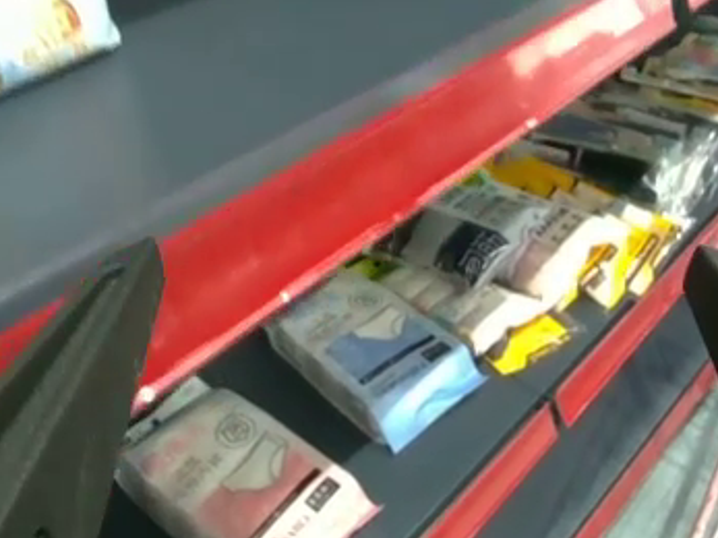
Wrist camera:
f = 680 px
depth reading for the spot at (65, 441): 3.4 inches
estimated depth of the spot at (679, 210): 31.7 inches
the spot at (346, 34)–the spot at (65, 441) distance: 9.9 inches
the spot at (193, 259) or the spot at (464, 129) in front: The spot at (193, 259)
